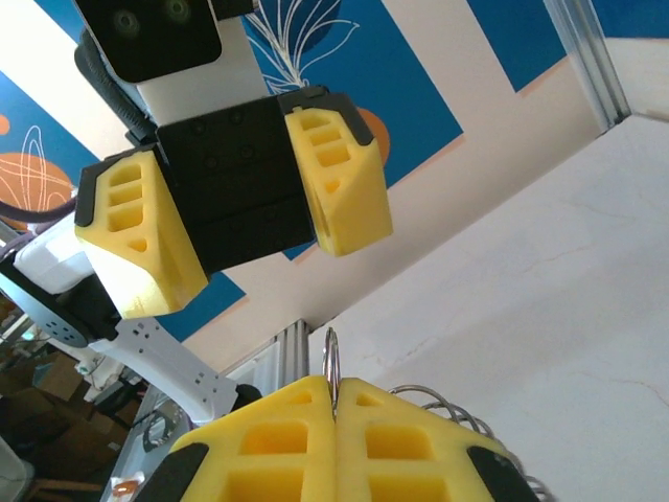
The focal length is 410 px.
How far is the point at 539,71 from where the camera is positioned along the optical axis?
2.306 feet

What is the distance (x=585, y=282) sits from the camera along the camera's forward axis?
51.5 centimetres

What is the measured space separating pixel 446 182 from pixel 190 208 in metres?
0.677

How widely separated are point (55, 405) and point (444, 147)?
2832 mm

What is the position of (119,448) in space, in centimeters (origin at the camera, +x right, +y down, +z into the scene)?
(-141.5, 131.1, 270.5)

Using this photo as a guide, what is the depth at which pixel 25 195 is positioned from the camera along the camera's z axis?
2.442 ft

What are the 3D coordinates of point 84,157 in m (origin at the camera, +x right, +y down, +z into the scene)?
(-0.438, -0.165, 0.719)

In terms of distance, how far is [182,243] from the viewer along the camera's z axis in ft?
0.490

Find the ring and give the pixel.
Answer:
(332, 359)

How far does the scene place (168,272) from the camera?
0.115 metres

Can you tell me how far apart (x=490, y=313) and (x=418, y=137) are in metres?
0.342

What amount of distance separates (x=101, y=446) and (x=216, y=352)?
7.774ft

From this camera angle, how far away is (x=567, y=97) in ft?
2.385

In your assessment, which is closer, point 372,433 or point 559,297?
point 372,433

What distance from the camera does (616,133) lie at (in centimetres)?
68.0

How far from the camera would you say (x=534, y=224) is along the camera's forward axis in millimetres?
651

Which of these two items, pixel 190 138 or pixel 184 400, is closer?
pixel 190 138

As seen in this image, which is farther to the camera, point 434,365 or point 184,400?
point 434,365
